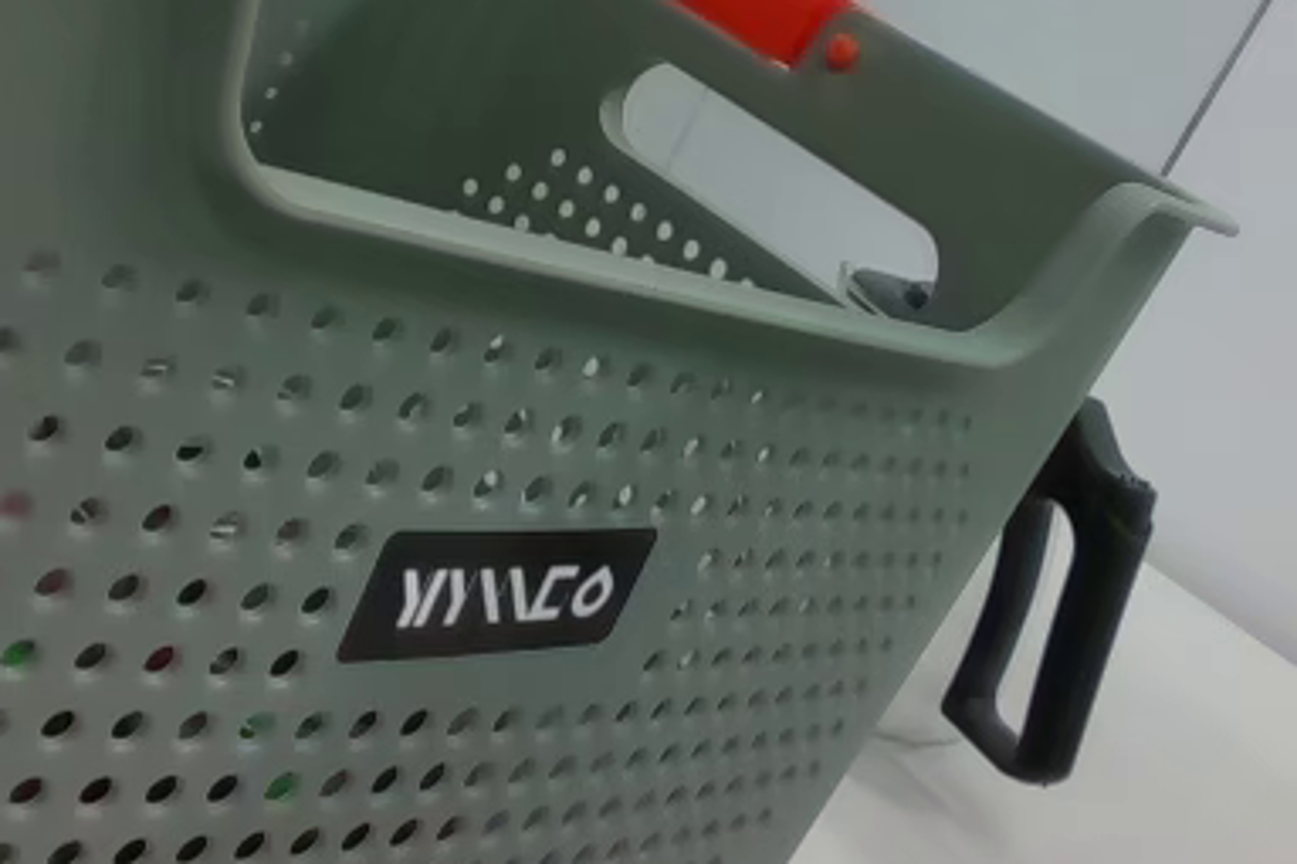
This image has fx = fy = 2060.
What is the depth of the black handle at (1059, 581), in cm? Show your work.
True size ≈ 10.2 cm
Opposite edges: (997, 768), (1111, 427)
Size in the image = √((1111 - 997)² + (768 - 427)²) = 360 px
Depth = focal length · true size / size in the image = 2060 · 10.2 / 360 = 58.4 cm
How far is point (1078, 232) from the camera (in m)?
0.37
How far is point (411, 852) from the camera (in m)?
0.32
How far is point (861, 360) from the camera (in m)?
0.34
